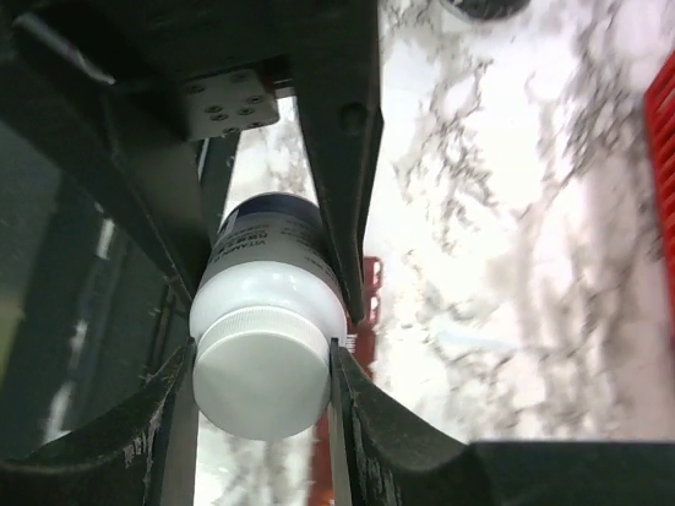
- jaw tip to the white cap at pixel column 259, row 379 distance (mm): 20
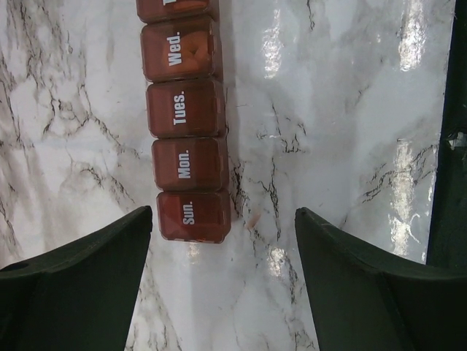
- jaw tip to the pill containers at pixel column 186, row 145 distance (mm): 40
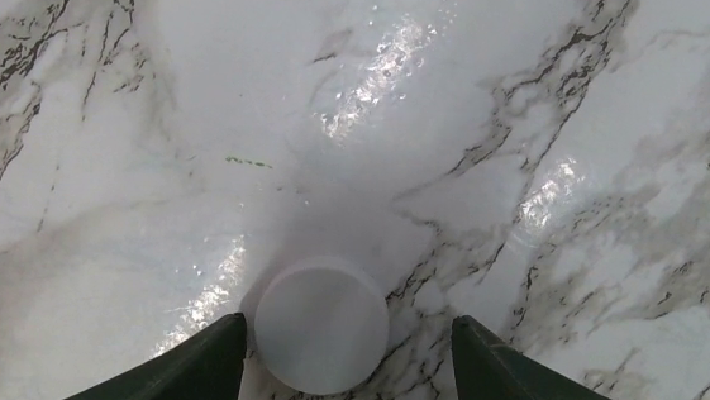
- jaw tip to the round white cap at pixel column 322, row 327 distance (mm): 8
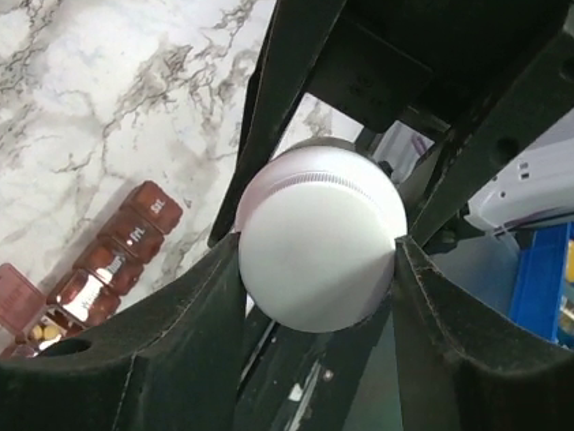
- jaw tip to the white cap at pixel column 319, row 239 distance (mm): 20
